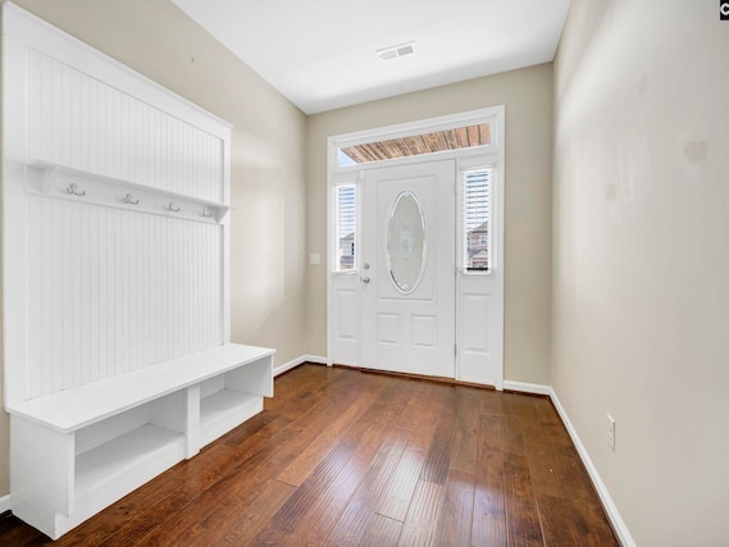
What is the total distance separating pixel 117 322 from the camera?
6.17ft

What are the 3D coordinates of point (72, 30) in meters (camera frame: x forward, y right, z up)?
(1.67, -1.49, 1.24)

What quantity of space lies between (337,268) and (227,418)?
1.94m

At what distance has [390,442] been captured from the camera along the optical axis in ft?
7.00

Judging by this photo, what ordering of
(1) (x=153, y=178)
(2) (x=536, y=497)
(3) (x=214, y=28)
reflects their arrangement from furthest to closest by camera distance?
(3) (x=214, y=28), (1) (x=153, y=178), (2) (x=536, y=497)

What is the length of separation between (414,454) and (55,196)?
2319 mm

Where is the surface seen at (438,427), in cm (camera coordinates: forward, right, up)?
(235, 50, -104)

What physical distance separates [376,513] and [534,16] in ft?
10.5

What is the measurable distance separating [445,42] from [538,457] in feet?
9.61

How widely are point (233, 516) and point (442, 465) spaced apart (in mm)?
1084

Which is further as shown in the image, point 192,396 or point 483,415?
point 483,415

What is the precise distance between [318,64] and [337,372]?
2870 mm

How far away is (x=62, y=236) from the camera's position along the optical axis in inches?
63.7

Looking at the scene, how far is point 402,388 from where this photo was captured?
121 inches

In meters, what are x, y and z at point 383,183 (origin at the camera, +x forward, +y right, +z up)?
(3.49, 0.18, 0.91)

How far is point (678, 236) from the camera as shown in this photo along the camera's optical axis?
107cm

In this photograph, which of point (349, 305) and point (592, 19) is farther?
point (349, 305)

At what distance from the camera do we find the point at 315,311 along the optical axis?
3.79m

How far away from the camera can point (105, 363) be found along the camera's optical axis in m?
1.81

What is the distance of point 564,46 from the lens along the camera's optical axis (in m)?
2.53

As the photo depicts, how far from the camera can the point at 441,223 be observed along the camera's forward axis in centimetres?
327

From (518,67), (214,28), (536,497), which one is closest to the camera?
(536,497)

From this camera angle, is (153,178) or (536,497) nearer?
(536,497)
